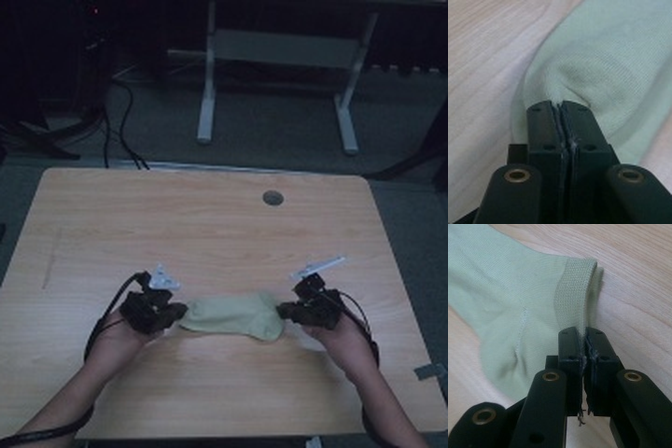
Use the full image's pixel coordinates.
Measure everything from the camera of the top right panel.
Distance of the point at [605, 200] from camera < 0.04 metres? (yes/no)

no

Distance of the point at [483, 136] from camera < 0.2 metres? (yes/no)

yes

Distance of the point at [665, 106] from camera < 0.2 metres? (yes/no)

yes

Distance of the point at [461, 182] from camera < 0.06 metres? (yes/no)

no

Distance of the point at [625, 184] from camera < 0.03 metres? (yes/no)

no

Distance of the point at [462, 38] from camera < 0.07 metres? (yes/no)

no

